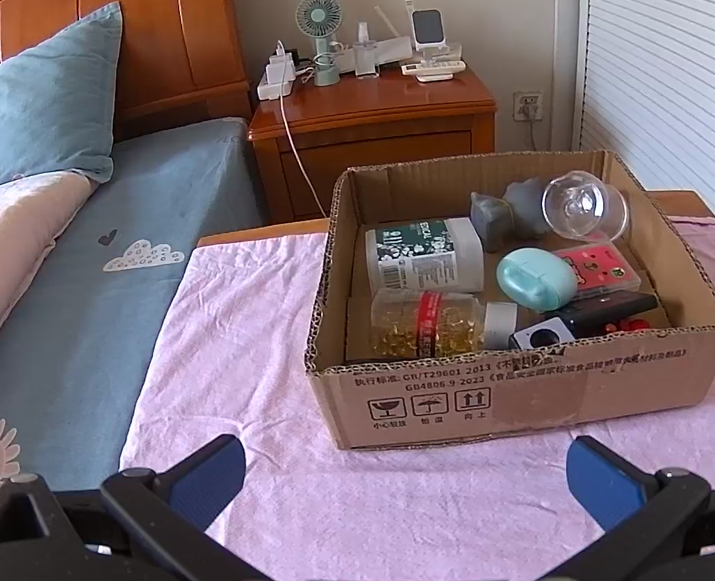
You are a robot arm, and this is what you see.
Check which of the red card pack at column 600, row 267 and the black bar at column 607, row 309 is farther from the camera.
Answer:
The red card pack
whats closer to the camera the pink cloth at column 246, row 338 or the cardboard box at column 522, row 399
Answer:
The cardboard box
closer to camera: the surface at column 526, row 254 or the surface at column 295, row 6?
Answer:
The surface at column 526, row 254
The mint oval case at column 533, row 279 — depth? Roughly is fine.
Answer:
Approximately 33 centimeters
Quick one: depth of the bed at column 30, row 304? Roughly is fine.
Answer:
Approximately 64 centimeters
